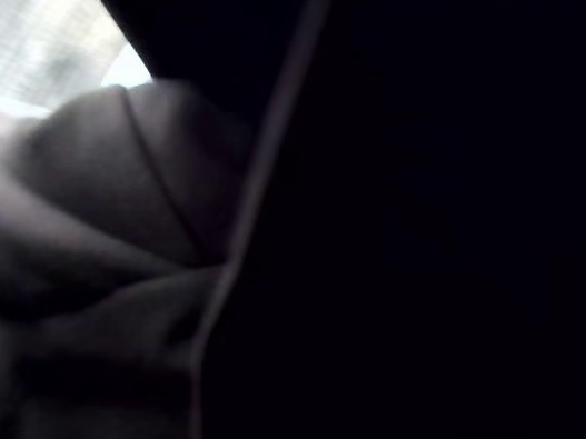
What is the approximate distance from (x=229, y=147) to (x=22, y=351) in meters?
0.063

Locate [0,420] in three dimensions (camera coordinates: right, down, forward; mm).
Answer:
(-59, 41, 71)

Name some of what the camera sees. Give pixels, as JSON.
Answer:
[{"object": "laundry", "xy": [105, 226]}]

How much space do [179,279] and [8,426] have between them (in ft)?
0.145

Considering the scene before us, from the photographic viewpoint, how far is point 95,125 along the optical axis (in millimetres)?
87

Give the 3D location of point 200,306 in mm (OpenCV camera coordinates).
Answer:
(-21, 20, 79)

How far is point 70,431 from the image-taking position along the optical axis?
73 mm

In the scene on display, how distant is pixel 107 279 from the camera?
0.082 m

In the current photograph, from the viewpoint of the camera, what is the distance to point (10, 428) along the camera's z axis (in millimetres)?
72

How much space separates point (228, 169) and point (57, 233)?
1.56 inches

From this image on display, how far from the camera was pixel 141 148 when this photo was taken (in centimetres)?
8.5

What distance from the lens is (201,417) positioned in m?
0.072

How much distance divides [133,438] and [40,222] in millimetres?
51

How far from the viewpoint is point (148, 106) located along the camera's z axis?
0.086 meters

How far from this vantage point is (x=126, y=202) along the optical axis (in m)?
0.084
